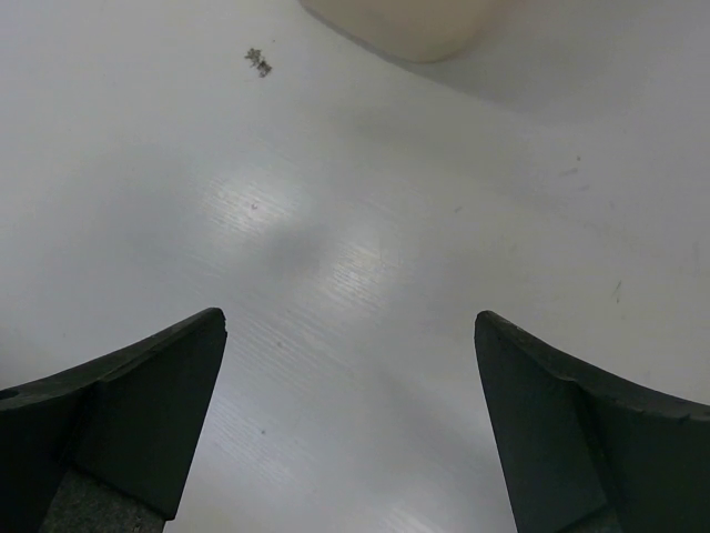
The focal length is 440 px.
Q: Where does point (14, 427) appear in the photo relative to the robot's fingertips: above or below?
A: below
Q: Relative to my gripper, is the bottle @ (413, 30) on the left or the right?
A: right
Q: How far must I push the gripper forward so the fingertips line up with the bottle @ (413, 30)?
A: 8.7 inches
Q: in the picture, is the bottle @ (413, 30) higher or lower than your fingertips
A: higher
